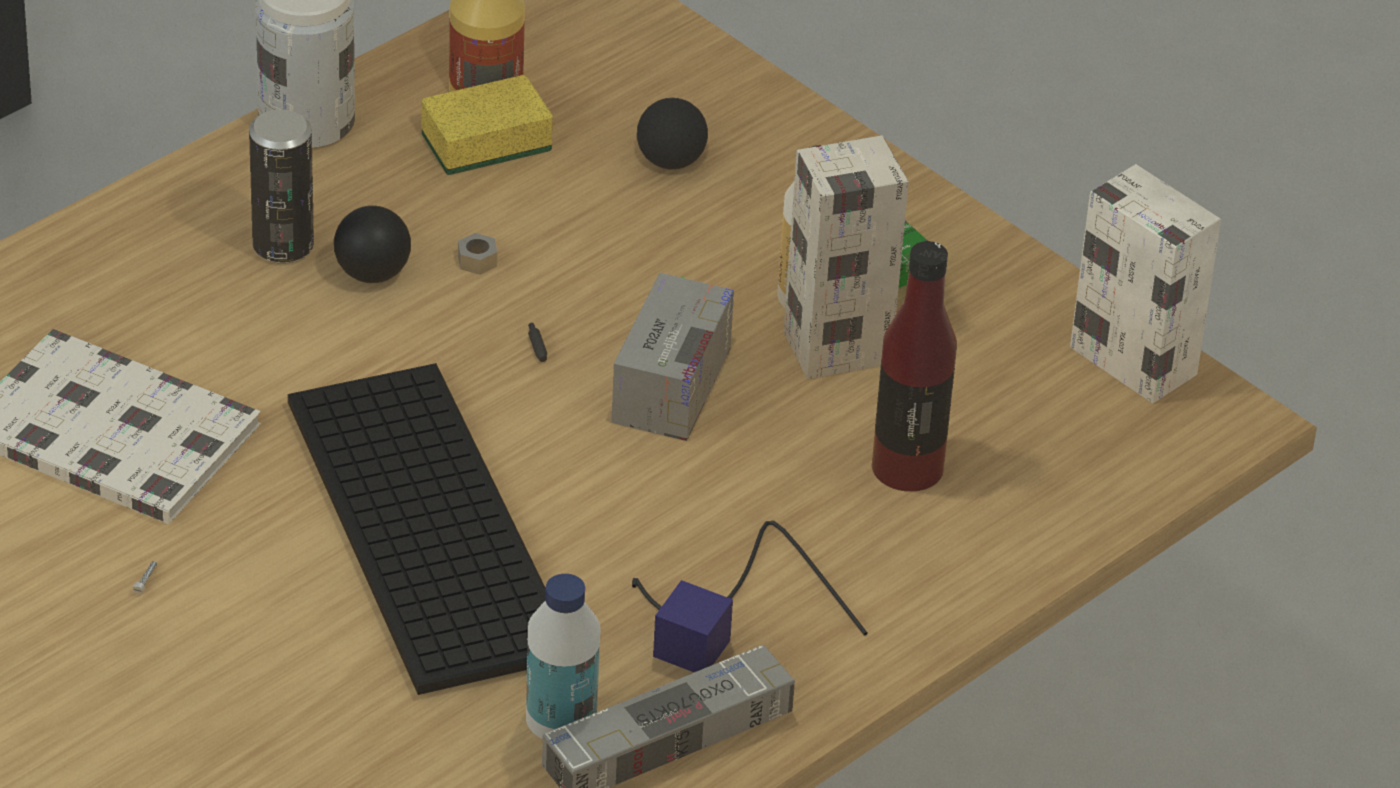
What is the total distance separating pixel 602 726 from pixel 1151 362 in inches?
24.81

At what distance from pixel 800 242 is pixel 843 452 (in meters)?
0.18

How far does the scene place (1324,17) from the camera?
5445 mm

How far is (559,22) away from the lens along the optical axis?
4.14m

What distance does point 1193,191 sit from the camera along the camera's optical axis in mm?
5181

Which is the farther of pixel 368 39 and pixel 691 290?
pixel 368 39

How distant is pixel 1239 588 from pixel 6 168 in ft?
4.92

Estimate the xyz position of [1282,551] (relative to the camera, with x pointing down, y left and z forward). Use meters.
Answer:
(0.167, -0.616, 4.732)

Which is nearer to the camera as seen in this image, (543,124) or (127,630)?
(127,630)

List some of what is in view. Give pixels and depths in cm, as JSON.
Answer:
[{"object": "keyboard", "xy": [424, 524], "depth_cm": 360.7}]

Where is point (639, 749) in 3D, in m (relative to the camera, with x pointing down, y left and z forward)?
(0.271, 0.046, 3.412)

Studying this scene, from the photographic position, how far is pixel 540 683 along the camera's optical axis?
3.42m

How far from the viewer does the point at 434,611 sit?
3533mm

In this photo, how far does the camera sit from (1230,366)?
16.247ft

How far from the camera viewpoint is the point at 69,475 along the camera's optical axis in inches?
143.41

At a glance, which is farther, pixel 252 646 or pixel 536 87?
pixel 536 87

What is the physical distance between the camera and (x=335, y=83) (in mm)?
3945

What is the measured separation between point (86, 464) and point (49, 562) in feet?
0.34
